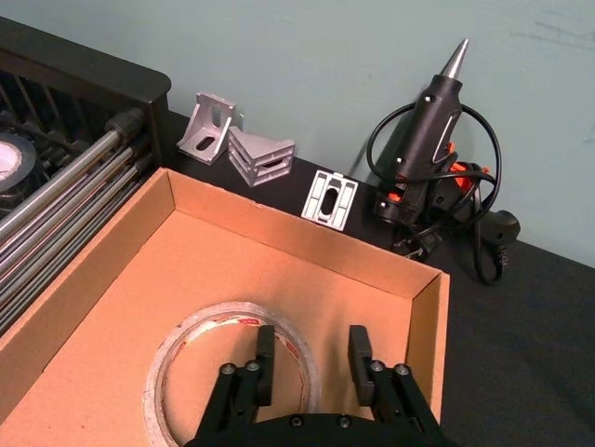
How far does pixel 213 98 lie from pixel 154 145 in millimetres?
89

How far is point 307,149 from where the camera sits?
0.337 meters

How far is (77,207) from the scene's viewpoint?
0.195 meters

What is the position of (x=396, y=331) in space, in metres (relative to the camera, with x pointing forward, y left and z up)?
(0.237, -0.063, -0.067)

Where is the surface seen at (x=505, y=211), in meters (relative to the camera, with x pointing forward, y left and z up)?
(0.269, -0.152, 0.013)

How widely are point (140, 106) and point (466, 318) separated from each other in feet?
0.824

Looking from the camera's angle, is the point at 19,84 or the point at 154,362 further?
the point at 19,84

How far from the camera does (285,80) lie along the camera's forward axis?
0.295 meters

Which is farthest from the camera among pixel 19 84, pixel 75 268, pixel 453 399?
pixel 19 84

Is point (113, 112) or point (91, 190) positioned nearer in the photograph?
point (91, 190)

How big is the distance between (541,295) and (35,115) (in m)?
0.397

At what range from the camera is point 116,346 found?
207 mm

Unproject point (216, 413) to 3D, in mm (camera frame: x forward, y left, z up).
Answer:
(139, 32, -70)

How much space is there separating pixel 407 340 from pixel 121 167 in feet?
0.685

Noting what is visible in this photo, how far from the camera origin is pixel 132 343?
20.9cm

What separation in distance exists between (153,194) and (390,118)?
0.174 metres

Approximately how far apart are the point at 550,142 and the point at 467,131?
55 millimetres

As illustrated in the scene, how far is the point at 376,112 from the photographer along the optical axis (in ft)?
0.935

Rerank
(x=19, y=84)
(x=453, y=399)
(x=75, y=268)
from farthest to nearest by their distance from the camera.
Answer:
(x=19, y=84)
(x=453, y=399)
(x=75, y=268)

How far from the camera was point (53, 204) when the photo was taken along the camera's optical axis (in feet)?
0.590

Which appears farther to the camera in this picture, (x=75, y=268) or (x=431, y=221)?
(x=431, y=221)

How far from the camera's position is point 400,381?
0.153m

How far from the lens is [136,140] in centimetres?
22.3
